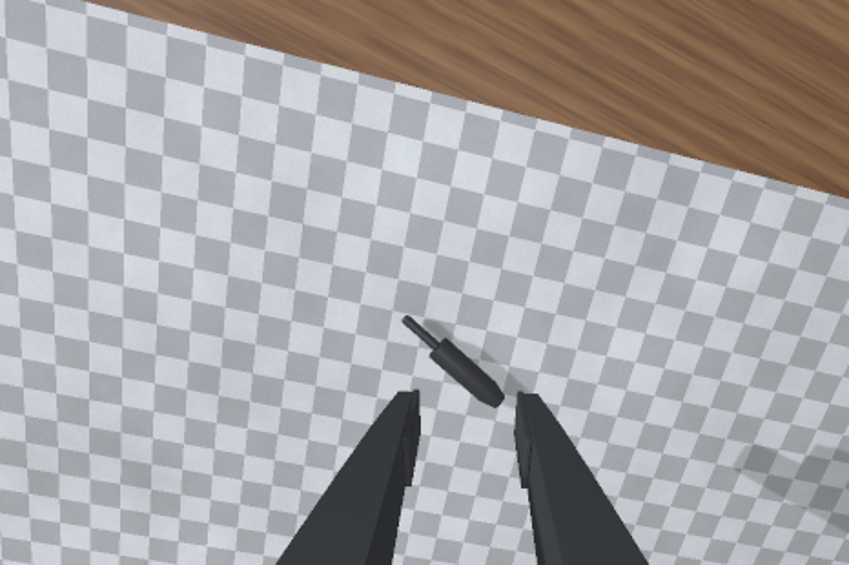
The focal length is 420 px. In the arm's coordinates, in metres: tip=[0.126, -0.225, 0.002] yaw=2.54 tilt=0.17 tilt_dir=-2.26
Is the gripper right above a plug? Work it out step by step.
Plug: at (460, 367)
Spot straight below the gripper: (467, 339)
Offset right in the picture: about -0.002 m
Offset up in the picture: about -0.009 m
Picture right, in the arm's axes = (cos(yaw), sin(yaw)) = (cos(2.54), sin(2.54)) = (-0.824, 0.566)
Picture up, in the arm's axes = (-sin(yaw), cos(yaw)) = (-0.566, -0.824)
Move = offset right * picture right + offset up * picture up = -0.002 * (-0.824, 0.566) + (-0.009) * (-0.566, -0.824) = (0.007, 0.006) m
New position = tip + move = (0.126, -0.225) + (0.007, 0.006) = (0.133, -0.219) m
Length of the move = sqrt(0.007^2 + 0.006^2) = 0.009 m
Lined up (within 0.02 m)? 0.009 < 0.02, so yes
